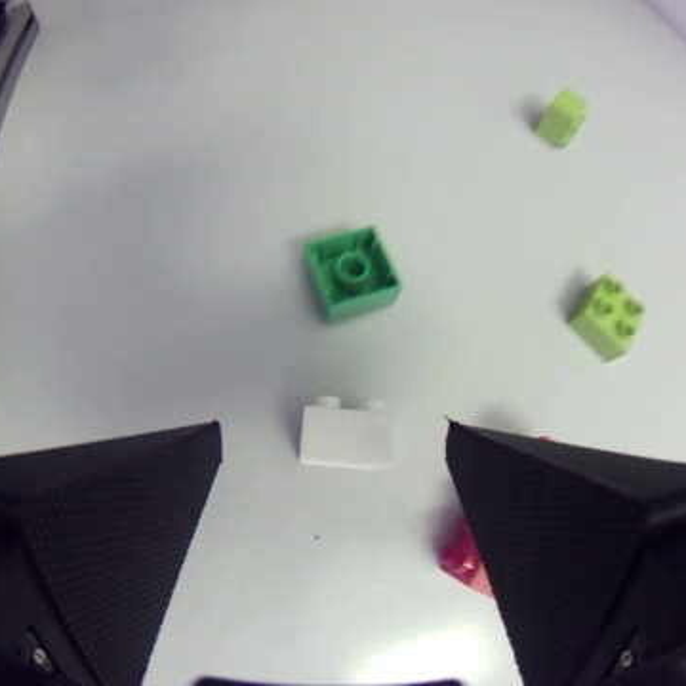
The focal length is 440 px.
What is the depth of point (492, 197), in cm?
22.4
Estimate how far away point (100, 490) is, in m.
0.061
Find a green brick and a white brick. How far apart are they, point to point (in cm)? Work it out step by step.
Green brick: pixel (355, 271), depth ≈ 18.3 cm
White brick: pixel (347, 429), depth ≈ 14.3 cm
Difference across the image ≈ 5.8 cm
Depth difference = 18.3 − 14.3 = 4.0 cm
Straight-line distance = √(difference across the image² + depth difference²) = √(5.8² + 4.0²) = 7.0 cm
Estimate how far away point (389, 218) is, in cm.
21.2
